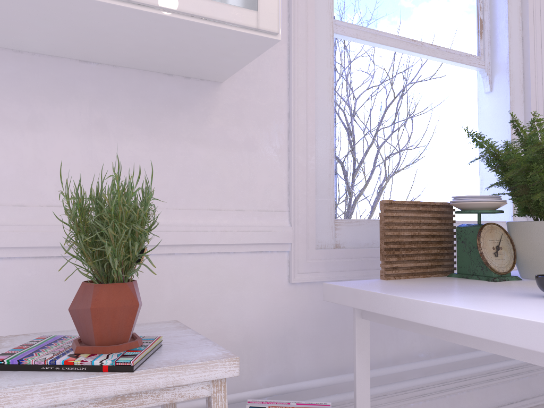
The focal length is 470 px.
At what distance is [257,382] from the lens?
152 centimetres

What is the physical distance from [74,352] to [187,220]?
0.65 m

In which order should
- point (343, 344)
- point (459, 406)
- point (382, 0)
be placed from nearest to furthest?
1. point (343, 344)
2. point (459, 406)
3. point (382, 0)

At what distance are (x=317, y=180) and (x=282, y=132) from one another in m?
0.23

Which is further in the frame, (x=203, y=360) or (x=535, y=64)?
(x=535, y=64)

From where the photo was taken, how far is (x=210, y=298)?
145cm

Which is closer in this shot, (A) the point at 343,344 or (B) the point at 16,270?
(B) the point at 16,270

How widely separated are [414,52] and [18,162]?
5.43ft

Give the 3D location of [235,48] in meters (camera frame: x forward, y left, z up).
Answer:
(1.22, 0.10, 0.40)

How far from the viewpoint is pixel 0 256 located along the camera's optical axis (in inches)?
46.8

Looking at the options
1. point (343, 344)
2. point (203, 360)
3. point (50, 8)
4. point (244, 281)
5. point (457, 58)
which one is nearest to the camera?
point (203, 360)

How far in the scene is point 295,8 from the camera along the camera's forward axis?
64.5 inches

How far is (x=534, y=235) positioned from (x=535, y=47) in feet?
4.42

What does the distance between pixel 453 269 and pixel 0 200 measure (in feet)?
4.37

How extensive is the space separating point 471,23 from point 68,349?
2290 millimetres

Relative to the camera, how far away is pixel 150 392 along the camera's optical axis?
804mm

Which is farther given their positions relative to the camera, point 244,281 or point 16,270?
point 244,281

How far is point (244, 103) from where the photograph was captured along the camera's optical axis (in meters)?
1.54

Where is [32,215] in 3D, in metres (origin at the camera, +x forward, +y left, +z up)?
(1.23, 0.62, -0.03)

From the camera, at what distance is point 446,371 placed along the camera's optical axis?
191cm

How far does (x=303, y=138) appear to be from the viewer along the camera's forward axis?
5.36 feet

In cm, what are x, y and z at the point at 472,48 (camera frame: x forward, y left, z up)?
(230, -98, 76)

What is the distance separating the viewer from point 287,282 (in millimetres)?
1585
